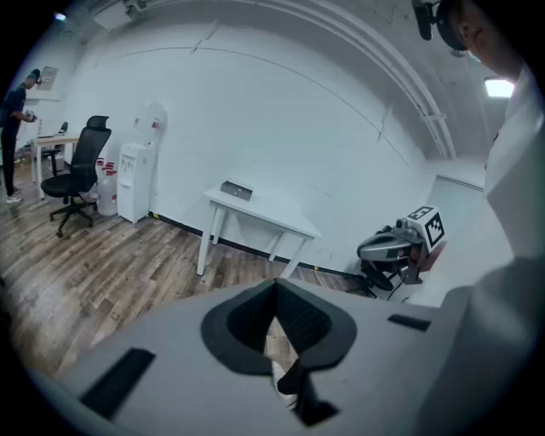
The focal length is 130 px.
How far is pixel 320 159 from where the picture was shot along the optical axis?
1173 millimetres

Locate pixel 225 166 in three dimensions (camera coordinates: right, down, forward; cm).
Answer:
(-45.6, -48.3, 110.6)

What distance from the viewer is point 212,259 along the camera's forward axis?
1.183m

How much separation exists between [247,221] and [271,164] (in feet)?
2.089

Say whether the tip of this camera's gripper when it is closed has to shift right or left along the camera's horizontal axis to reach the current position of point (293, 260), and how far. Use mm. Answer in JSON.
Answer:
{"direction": "right", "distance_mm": 152}

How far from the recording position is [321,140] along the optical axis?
1.096 metres

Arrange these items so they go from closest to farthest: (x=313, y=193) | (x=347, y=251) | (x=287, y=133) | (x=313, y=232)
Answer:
(x=313, y=232) → (x=287, y=133) → (x=313, y=193) → (x=347, y=251)

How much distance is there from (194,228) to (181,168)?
2.177 ft

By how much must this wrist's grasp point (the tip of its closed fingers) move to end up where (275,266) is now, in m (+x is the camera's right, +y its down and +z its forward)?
(0.008, 0.537, 1.409)

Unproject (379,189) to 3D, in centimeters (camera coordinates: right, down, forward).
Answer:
(135.0, -37.0, 135.9)

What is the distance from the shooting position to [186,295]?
2.478ft

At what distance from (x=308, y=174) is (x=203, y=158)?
3.357 ft

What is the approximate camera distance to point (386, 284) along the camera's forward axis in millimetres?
1286

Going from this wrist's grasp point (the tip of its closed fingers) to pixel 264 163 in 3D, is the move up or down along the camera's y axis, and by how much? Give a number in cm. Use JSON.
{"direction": "up", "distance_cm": 56.9}

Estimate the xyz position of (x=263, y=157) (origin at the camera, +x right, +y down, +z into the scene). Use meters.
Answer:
(-0.098, -0.559, 1.121)

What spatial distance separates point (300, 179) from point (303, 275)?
3.853 ft

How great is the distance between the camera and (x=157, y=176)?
1.027m

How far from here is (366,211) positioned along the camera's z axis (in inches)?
57.76

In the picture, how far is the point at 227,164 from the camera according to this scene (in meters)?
1.104

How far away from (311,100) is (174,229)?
194.8cm

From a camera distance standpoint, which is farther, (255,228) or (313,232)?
(255,228)

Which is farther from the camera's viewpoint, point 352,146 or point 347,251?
point 347,251

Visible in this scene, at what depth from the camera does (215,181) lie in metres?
1.148

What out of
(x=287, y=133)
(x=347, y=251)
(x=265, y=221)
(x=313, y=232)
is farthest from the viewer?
(x=347, y=251)

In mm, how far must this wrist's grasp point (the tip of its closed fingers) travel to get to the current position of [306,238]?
775

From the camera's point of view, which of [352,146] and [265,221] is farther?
[352,146]

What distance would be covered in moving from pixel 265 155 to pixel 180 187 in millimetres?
914
